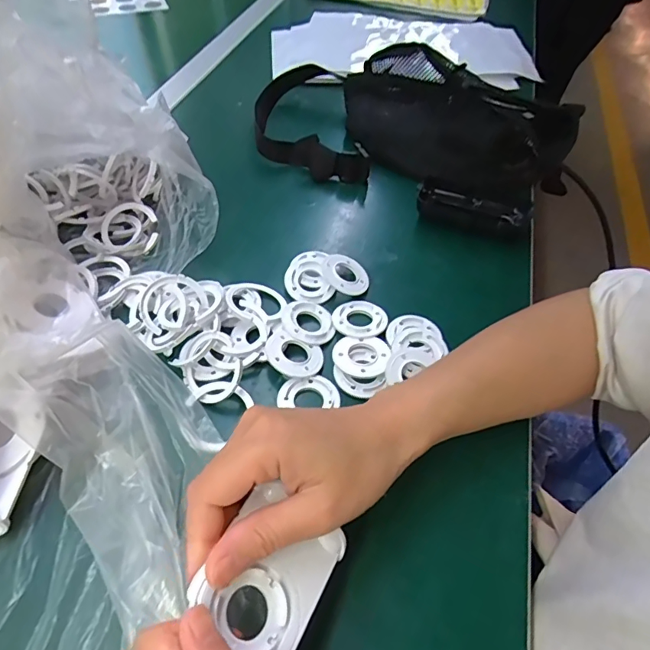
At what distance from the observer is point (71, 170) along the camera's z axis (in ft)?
1.368

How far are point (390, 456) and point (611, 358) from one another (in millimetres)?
184

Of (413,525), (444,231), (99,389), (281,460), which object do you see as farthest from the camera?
(444,231)

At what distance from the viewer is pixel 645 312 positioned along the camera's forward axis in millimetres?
297

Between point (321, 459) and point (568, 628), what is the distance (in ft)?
0.680

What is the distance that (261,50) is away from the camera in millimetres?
757

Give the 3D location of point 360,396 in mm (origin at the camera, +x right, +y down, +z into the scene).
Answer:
(26, 52, 347)

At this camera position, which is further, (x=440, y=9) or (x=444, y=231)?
(x=440, y=9)

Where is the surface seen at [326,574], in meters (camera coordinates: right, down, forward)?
(0.001, 0.128, 0.242)

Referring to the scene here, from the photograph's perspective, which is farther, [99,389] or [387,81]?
[387,81]

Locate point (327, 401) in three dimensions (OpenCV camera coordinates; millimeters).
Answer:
(2, 55, 343)

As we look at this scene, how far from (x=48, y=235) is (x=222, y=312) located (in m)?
0.155

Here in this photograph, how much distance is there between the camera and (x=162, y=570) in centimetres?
25.5

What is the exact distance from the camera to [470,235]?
0.485 meters

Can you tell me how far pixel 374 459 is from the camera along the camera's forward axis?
0.776 feet

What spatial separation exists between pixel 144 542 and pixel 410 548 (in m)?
0.153

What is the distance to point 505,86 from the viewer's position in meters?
0.825

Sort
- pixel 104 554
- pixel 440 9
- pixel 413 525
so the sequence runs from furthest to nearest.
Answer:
pixel 440 9, pixel 413 525, pixel 104 554

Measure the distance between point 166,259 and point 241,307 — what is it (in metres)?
0.094

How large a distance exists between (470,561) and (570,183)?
0.444 metres

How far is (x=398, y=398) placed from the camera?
27.6cm

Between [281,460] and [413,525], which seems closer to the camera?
[281,460]

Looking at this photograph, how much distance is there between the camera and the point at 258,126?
1.817 ft
